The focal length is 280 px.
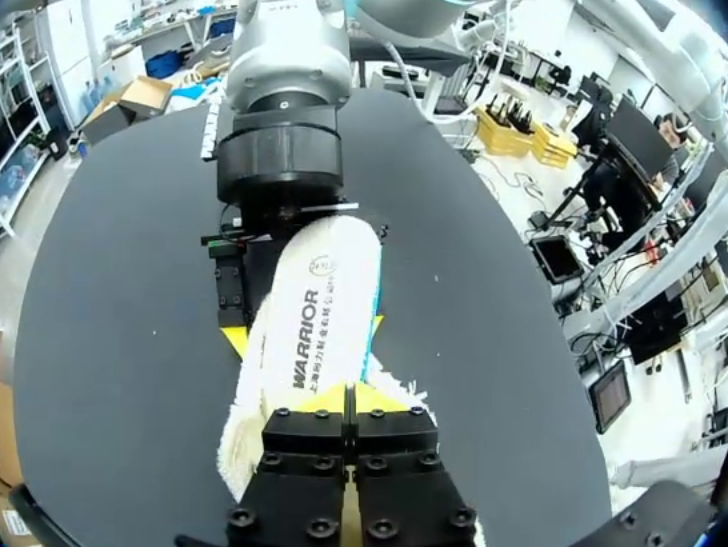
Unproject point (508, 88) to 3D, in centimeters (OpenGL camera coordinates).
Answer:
(141.2, 178.5, -202.4)

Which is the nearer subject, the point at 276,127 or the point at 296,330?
the point at 276,127

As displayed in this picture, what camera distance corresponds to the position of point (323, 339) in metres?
0.127

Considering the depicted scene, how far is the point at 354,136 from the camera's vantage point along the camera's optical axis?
1.229ft

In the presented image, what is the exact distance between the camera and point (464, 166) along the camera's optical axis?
38.0 cm

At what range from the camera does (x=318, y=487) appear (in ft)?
0.185

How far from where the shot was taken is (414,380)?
21.4cm

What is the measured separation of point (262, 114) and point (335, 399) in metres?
0.167

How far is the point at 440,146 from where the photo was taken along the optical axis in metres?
0.399

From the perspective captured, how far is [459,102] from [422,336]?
1847 mm

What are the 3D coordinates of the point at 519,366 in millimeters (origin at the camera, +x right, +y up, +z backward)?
(151, -88, -232)

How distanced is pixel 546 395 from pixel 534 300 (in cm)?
10.6

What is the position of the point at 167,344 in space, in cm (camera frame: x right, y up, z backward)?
(-16.7, -6.0, -19.3)

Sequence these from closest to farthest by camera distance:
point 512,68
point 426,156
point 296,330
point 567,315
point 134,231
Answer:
point 296,330, point 134,231, point 426,156, point 567,315, point 512,68

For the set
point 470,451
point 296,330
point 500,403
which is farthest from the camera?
point 500,403

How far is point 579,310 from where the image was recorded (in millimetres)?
947

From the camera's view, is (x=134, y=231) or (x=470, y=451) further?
(x=134, y=231)

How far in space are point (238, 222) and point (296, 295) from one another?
92mm

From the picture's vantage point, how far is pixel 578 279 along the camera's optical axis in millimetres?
901

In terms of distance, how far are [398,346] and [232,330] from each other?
0.132 meters

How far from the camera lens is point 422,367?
0.221 metres

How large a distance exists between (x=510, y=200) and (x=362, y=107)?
1.541 meters

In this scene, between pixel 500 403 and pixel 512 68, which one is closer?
pixel 500 403
